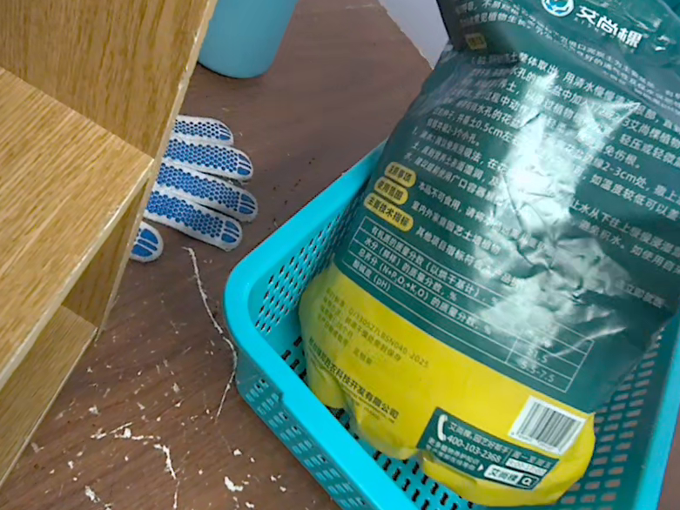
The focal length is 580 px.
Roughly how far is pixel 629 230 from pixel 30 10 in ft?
0.940

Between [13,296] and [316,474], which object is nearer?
[13,296]

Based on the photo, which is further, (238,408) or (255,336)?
(238,408)

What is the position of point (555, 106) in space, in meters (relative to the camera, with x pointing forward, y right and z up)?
(0.307, 0.106, 0.070)

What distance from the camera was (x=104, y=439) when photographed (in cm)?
33.5

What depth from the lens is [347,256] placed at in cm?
36.0

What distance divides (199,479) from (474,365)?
0.174 m

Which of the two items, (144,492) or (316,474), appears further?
(316,474)

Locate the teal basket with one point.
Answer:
(337, 471)

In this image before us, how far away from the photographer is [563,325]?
1.058 feet

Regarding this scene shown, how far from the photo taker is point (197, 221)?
43.9 centimetres

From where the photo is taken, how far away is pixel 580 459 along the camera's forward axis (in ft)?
1.206

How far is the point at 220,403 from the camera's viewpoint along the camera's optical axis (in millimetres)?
381

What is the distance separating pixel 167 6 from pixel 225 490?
270 mm

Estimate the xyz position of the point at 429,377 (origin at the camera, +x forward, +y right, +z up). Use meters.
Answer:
(0.336, 0.048, -0.064)

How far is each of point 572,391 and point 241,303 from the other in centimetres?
18.3

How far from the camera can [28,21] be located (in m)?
0.205

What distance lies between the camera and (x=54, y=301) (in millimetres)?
190
